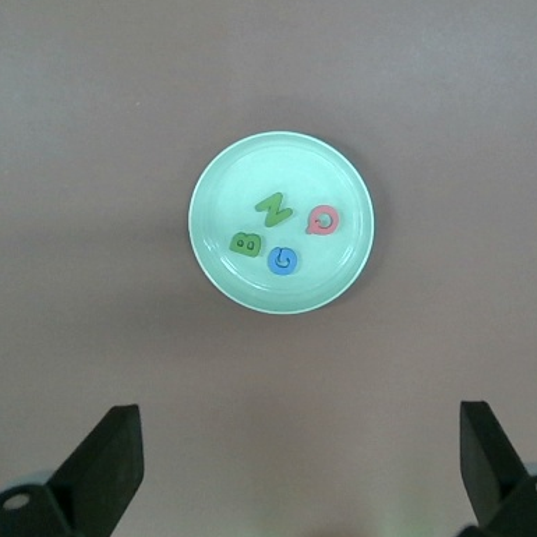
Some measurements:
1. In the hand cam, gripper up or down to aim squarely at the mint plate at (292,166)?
up
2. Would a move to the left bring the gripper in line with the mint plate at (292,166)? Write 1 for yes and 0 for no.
1
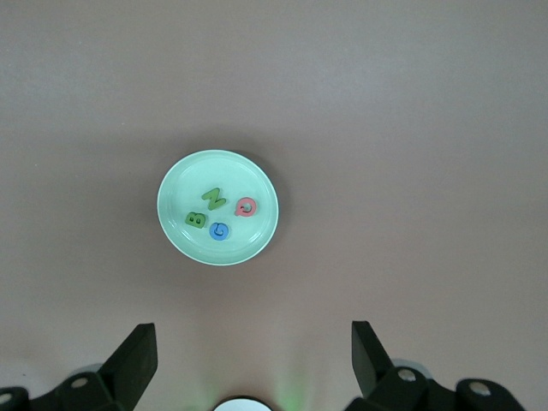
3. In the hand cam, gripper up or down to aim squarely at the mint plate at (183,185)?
up
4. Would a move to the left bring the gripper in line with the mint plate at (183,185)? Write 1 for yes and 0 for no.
1
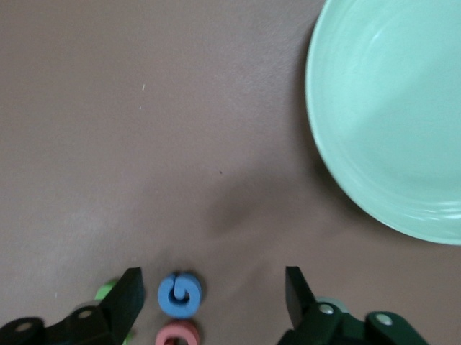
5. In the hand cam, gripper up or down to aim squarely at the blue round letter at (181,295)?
down
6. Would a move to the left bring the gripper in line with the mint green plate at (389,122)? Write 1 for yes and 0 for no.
0
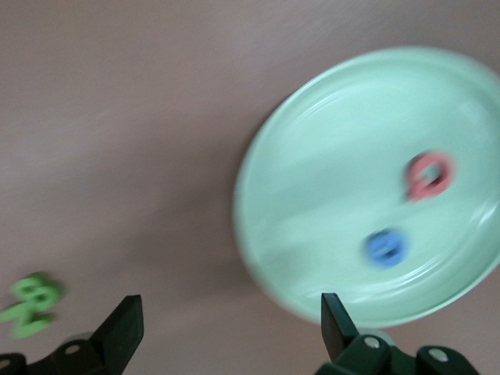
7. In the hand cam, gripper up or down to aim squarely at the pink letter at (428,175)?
up
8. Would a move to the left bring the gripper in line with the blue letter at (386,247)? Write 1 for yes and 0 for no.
0
